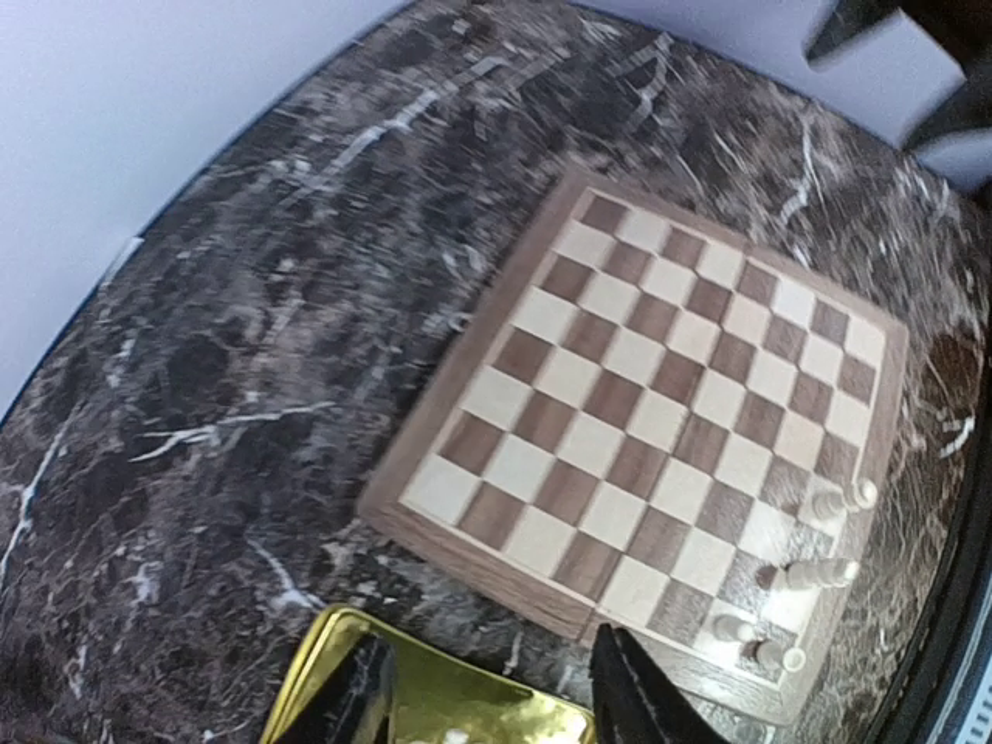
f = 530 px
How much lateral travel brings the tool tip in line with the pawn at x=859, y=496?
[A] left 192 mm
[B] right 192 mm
[B] right 192 mm
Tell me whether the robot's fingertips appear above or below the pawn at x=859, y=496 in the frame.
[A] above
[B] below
[B] below
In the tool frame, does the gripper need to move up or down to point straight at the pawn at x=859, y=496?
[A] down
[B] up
[A] down
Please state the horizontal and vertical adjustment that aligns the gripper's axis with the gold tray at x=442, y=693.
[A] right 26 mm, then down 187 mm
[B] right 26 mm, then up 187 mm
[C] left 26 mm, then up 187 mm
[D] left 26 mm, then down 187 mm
[D] left 26 mm, then down 187 mm
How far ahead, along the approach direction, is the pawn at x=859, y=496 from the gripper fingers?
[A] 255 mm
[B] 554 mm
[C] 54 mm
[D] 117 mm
[D] 117 mm
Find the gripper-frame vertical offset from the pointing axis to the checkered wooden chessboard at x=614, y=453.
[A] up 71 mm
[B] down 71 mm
[B] down 71 mm
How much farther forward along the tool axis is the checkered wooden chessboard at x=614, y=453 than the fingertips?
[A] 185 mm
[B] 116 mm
[A] 185 mm
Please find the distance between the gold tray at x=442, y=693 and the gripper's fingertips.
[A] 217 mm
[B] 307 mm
[A] 217 mm
